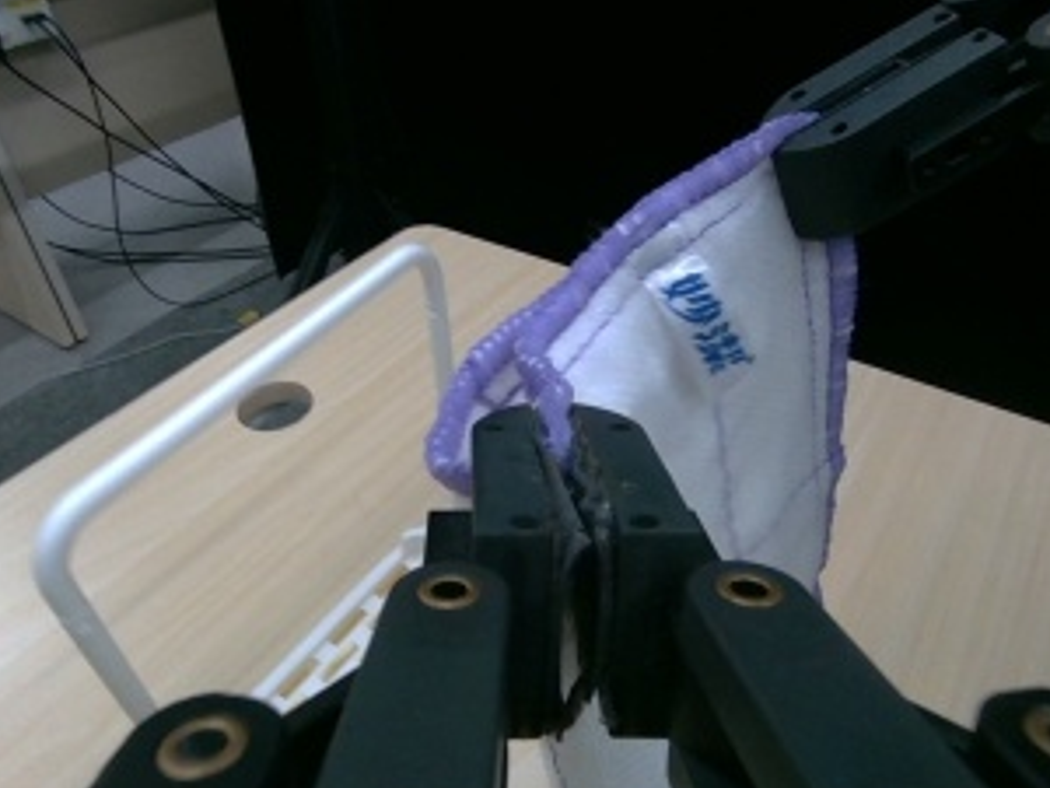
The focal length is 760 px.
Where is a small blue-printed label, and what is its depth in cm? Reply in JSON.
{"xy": [677, 281], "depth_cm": 13.8}
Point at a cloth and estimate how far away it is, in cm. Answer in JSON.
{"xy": [687, 330], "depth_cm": 13.9}
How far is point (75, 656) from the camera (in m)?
0.359
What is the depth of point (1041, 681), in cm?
33.3
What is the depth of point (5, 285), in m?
1.635
